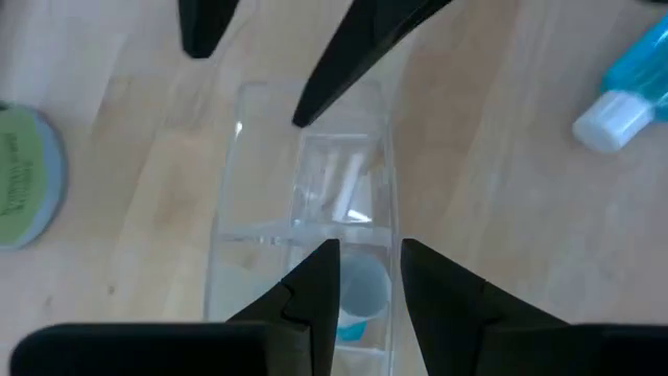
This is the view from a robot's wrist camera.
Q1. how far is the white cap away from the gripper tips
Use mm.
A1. 136 mm.

